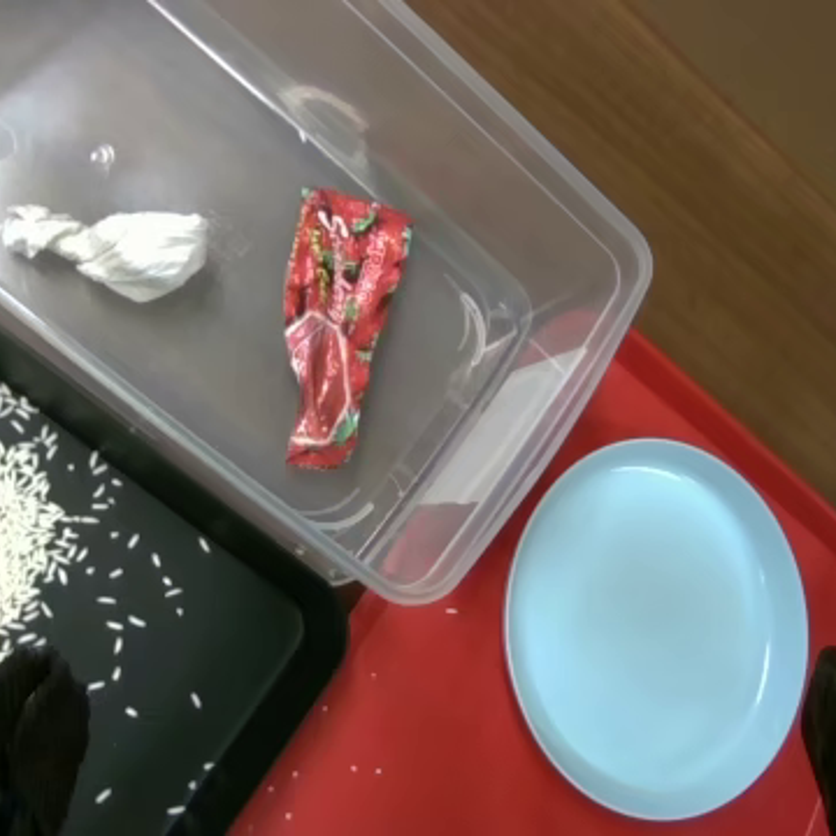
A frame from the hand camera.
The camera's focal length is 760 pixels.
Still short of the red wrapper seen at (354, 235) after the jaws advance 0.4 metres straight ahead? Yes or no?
No

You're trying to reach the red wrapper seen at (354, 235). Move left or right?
left

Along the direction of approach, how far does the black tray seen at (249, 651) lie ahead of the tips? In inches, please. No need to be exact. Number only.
7

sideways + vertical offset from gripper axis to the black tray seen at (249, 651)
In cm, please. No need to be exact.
8 left; 16 down

